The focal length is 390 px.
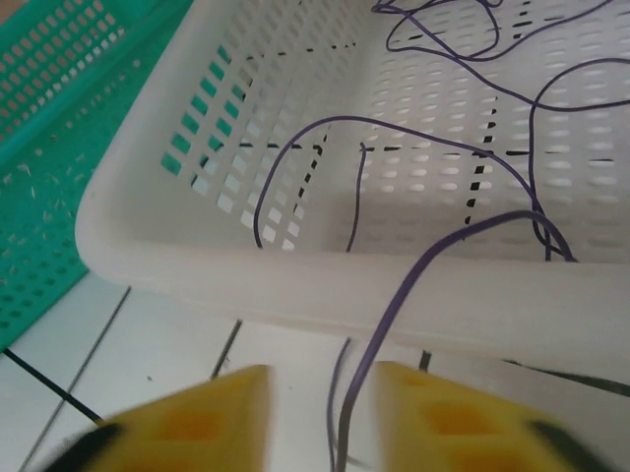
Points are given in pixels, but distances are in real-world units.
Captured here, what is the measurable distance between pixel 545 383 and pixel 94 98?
0.824 ft

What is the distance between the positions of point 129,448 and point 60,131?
0.208 meters

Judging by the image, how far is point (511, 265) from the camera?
65mm

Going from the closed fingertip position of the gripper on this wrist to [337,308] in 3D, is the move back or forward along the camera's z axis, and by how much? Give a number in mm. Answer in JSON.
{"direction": "back", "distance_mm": 18}

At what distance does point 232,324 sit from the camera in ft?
0.698

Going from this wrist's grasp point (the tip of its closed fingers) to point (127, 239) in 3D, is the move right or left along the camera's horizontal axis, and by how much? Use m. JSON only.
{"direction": "left", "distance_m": 0.057}

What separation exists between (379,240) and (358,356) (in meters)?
0.057

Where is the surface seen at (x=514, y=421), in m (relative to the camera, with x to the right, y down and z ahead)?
(0.033, 0.030, 0.063)

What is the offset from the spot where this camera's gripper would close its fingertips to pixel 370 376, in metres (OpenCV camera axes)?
(0.022, 0.024, 0.075)

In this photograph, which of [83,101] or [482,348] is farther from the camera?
[83,101]

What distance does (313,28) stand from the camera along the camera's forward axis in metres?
0.229

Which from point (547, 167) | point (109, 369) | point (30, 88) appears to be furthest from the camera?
point (30, 88)

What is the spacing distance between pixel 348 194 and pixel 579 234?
11.0 centimetres

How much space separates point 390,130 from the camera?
0.229 m

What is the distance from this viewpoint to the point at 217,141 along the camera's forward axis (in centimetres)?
17.2

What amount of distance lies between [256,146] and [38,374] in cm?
21.9

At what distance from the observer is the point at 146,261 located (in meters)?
0.103

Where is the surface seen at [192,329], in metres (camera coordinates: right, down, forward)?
(-0.070, 0.051, 0.222)

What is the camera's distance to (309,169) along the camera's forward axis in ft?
0.752

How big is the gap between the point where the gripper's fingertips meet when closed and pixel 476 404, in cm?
3.6

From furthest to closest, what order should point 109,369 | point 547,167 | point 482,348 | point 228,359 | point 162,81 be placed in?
point 109,369, point 228,359, point 547,167, point 162,81, point 482,348

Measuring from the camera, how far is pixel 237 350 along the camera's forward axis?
20.3 centimetres

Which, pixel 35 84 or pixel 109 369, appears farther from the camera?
pixel 35 84

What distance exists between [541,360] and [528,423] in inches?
0.43

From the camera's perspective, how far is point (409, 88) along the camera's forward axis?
0.787 ft

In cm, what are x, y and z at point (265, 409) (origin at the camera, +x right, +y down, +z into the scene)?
(-1.0, 3.5, 8.0)

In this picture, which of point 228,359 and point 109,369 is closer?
point 228,359
